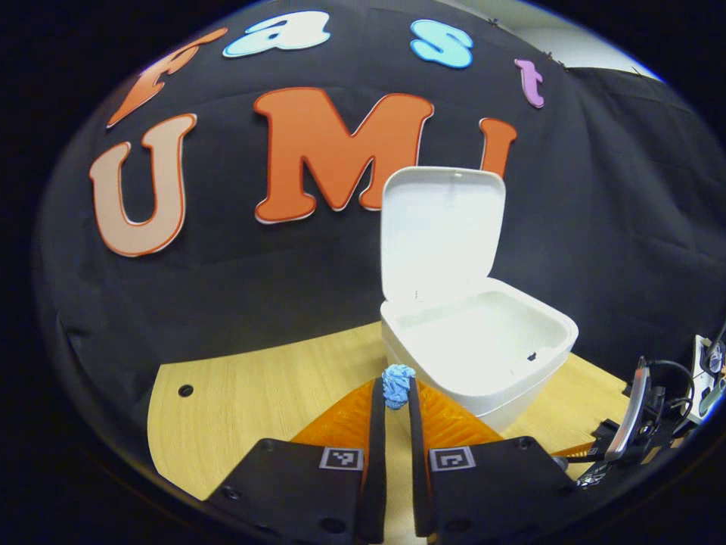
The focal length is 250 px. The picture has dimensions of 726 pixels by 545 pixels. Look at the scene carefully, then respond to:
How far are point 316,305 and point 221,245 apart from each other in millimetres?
276

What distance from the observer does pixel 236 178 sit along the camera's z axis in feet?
1.26

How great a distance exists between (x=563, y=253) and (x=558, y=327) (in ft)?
2.06

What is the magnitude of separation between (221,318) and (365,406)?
0.54 metres

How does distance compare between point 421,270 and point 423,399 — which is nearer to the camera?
point 423,399

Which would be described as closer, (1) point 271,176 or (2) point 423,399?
(2) point 423,399

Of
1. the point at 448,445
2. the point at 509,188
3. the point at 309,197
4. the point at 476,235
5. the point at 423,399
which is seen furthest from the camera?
the point at 509,188

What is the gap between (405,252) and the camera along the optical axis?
30.5 cm

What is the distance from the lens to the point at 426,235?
302mm

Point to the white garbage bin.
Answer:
(485, 356)

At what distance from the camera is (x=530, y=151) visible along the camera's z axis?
1.777 ft

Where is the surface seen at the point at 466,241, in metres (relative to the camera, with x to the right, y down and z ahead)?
(0.148, -0.051, 0.322)

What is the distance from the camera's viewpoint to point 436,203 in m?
0.28

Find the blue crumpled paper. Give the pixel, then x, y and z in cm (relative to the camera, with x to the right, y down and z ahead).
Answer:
[398, 382], at (1.7, 6.7, 11.7)

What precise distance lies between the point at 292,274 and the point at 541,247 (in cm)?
81.6

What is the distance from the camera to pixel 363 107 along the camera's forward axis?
1.256ft

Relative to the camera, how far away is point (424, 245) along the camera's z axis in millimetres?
308

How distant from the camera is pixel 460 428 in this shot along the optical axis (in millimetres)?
69

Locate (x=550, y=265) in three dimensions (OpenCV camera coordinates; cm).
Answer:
(66.7, -3.5, 67.6)
